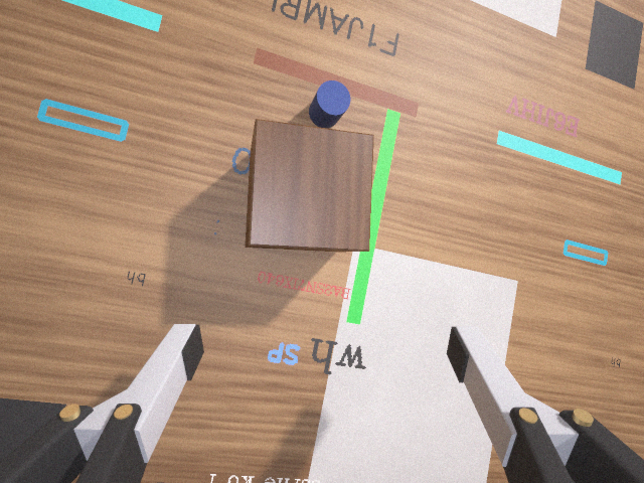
Relative to the camera, the cap at (329, 104) sits at a depth of 172 millimeters.
The distance from the camera to the cube at (309, 188) is 138 millimeters.
The distance between the lens and the spot at (255, 283) is 180 millimeters.
In this image, the depth of the spot at (394, 410) is roughly 196 millimeters.
As for the spot at (106, 111) and the spot at (365, 44), the farther away is the spot at (365, 44).
The photo places the spot at (473, 295) at a depth of 210 millimeters.
The range from the camera to the spot at (166, 260) is 170 millimeters.
From where the picture was taken, the spot at (378, 126) is about 199 millimeters away.
